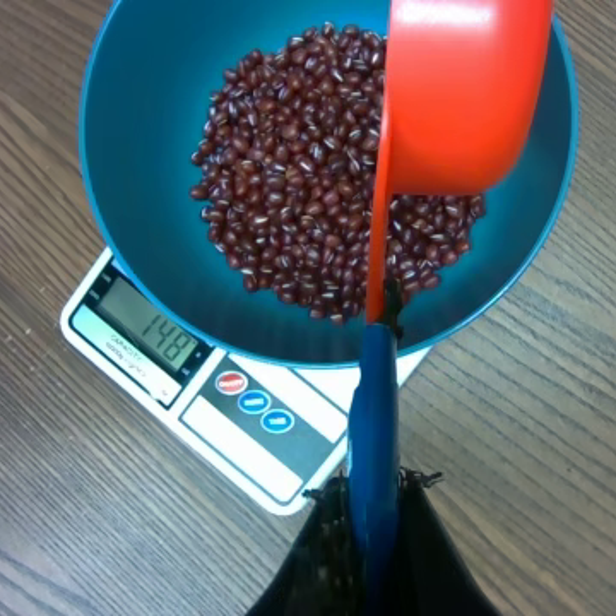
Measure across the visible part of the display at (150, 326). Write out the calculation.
Real size ≈ 5.0 cm
Endpoints: (108, 292), (187, 357)
Size in pixels = √((187 - 108)² + (357 - 292)²) = 102 px
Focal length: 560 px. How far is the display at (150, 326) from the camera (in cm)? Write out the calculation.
Distance = focal length · real size / size in pixels = 560 · 5.0 / 102 = 27.5 cm
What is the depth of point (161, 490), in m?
0.28
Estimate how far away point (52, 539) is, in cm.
27.9
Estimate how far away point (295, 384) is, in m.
0.26
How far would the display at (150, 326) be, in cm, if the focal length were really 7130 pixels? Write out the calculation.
Distance = focal length · real size / size in pixels = 7130 · 5.0 / 102 = 349.5 cm
